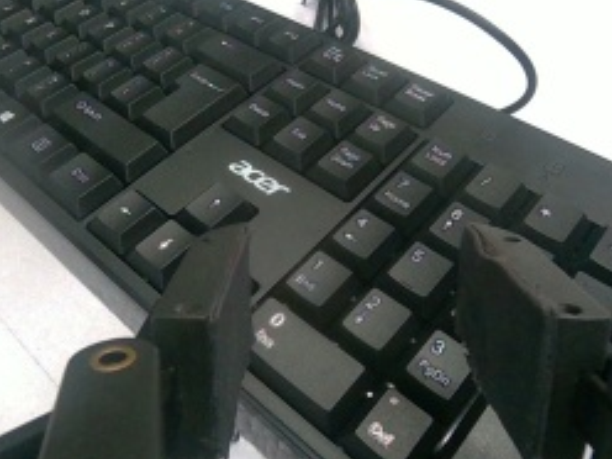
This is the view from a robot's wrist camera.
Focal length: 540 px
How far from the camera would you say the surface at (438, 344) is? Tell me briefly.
About 5.1 inches from the camera.

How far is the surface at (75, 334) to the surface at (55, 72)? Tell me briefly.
Best guess: 4.6 inches.

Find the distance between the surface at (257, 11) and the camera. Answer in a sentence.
Its depth is about 8.9 inches.

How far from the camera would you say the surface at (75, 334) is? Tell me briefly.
About 6.2 inches.

